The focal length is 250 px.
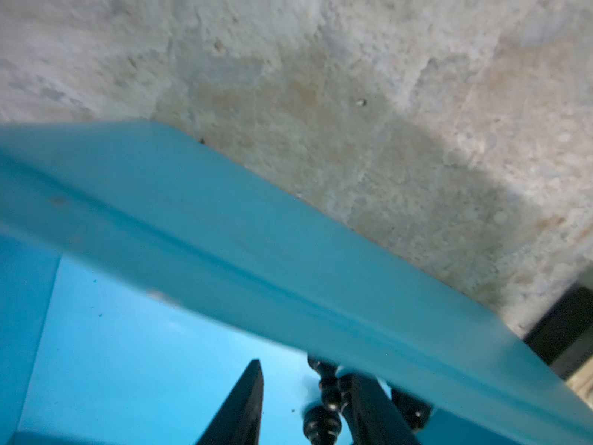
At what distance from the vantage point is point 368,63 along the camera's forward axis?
75mm

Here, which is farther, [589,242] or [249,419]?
[589,242]

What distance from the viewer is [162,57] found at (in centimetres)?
7.3

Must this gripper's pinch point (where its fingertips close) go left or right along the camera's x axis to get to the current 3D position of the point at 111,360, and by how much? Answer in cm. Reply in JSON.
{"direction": "left", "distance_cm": 8.1}

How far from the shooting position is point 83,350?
0.344 feet

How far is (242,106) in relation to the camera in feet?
0.257

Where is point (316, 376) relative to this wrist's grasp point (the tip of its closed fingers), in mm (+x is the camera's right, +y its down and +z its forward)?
(6, 15, 24)

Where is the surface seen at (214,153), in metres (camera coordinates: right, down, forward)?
(-0.025, -0.020, 0.079)

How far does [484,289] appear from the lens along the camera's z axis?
0.106m

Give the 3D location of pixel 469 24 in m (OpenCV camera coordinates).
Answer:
(0.051, -0.054, 0.072)

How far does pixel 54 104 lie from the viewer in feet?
0.251

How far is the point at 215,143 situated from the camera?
0.081 meters

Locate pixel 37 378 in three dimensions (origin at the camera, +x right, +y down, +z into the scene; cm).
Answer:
(-10.9, 6.2, 10.9)

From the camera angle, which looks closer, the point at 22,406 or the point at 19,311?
the point at 19,311

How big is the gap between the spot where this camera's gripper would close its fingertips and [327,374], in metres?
0.013

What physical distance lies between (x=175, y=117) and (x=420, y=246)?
0.317 ft

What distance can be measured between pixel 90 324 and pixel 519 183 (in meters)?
0.171

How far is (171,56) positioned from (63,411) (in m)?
0.150

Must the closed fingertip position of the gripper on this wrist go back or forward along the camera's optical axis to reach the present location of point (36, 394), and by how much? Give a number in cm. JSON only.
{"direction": "forward", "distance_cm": 1.9}

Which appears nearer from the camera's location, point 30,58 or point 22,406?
point 30,58

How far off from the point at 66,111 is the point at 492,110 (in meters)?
0.132

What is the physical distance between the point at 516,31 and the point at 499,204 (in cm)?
5.2

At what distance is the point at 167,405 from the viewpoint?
11.9cm

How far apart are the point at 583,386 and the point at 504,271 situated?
66 millimetres

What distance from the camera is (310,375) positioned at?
0.116m
